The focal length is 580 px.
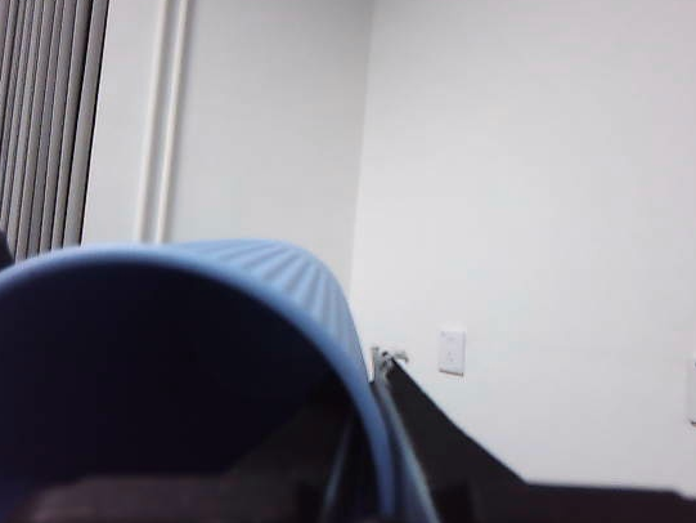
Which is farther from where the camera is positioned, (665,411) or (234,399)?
(665,411)

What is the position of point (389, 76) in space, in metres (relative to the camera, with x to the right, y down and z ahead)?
(0.102, -0.457, 1.428)

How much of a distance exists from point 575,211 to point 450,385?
1.425 feet

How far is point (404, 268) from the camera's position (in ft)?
4.31

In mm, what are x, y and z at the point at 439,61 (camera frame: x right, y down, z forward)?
(204, -446, 1283)

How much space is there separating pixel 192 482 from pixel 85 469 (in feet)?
0.30

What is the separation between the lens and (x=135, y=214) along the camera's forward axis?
1.24m

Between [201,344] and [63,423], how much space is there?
5.7 cm

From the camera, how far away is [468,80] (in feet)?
3.96

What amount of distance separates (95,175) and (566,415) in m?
1.06

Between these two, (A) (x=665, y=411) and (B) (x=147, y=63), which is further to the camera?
(B) (x=147, y=63)

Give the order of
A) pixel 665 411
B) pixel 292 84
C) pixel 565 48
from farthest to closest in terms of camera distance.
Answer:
pixel 292 84 → pixel 565 48 → pixel 665 411

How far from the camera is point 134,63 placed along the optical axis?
125.6cm

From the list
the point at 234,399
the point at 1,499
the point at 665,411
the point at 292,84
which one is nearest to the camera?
the point at 1,499

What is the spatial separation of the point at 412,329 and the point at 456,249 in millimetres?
213

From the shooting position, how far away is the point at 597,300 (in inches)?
36.31

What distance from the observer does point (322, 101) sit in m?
1.42

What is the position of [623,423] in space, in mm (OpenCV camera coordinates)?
(418, 246, 870)

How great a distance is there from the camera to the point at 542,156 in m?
1.04

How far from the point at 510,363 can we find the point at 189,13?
987 mm

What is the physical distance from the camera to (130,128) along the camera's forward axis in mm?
1255

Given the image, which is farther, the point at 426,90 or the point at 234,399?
the point at 426,90

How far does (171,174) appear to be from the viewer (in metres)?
1.25
